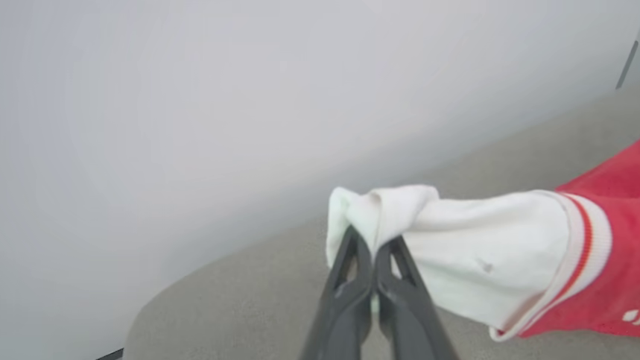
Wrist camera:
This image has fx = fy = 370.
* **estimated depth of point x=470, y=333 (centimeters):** 35
